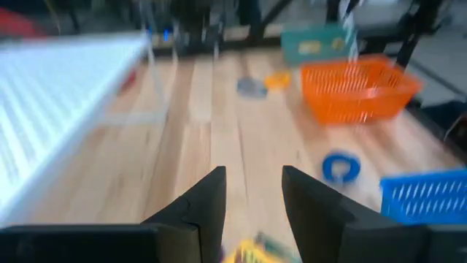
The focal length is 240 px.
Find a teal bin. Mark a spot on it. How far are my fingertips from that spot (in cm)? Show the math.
Where the fingertips would meet: pixel (257, 175), depth: about 11.0 cm
Teal bin: pixel (311, 43), depth: about 56.5 cm
Ahead = object depth - fingertip depth = 56.5 - 11.0 = 45.5 cm
Right of the fingertips: about 17.4 cm
Down from the fingertips: about -23.6 cm
Straight-line distance = sqrt(ahead^2 + right^2 + down^2) = sqrt(45.5^2 + 17.4^2 + (-23.6)^2) = 54.1 cm
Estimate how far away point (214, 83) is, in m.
0.51
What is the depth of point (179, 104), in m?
0.45
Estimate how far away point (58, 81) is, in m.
0.24
